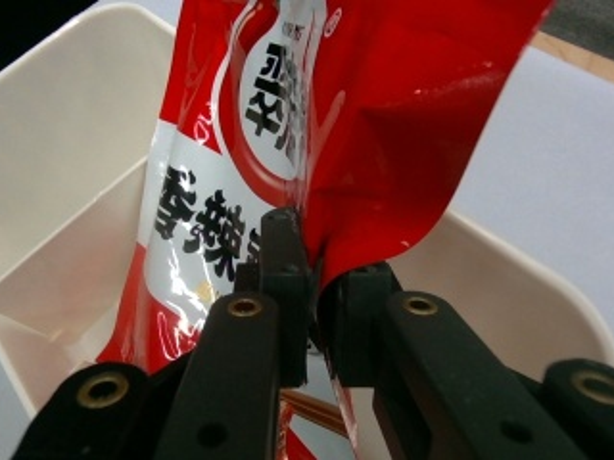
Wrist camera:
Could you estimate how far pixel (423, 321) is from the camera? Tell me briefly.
About 69 millimeters.
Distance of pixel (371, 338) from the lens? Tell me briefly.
It's roughly 78 millimeters from the lens.
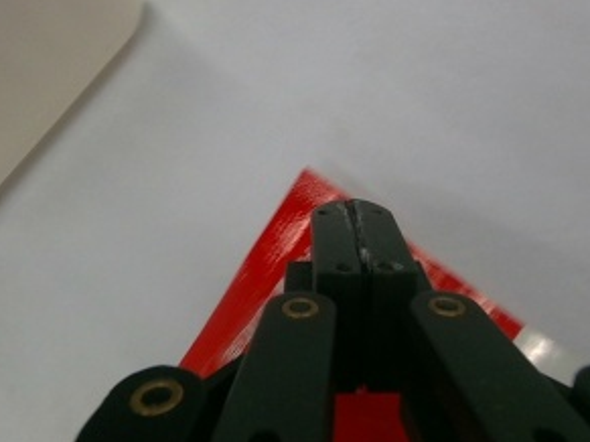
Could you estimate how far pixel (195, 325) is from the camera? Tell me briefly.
About 130 millimeters.
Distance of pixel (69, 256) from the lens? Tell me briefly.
It's roughly 153 millimeters from the lens.
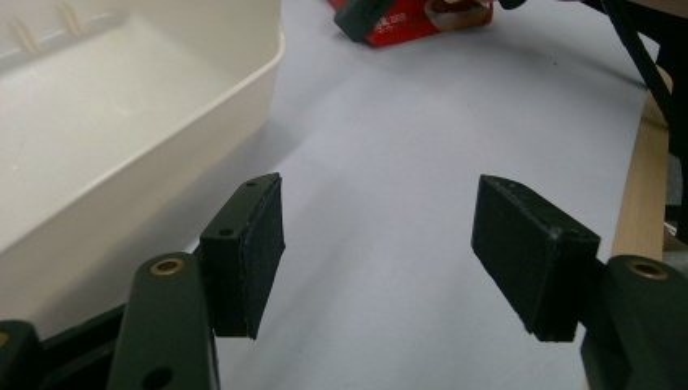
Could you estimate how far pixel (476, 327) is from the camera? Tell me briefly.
About 167 millimeters.
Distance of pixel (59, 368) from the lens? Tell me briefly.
It's roughly 61 millimeters from the lens.
